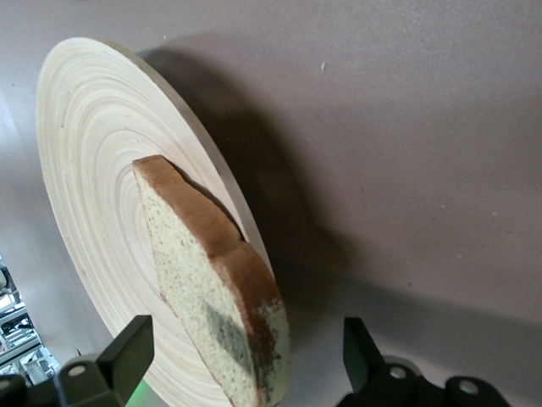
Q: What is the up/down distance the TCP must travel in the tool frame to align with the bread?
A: Up: 0.029 meters.
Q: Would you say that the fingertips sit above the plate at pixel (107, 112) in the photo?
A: No.
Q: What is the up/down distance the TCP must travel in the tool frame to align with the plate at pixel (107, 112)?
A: Up: 0.116 meters.
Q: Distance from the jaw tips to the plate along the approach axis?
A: 0.075 meters.
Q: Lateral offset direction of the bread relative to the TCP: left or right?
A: Left.
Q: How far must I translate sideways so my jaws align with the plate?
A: Left: 0.102 meters.
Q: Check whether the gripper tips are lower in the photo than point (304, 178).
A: Yes.
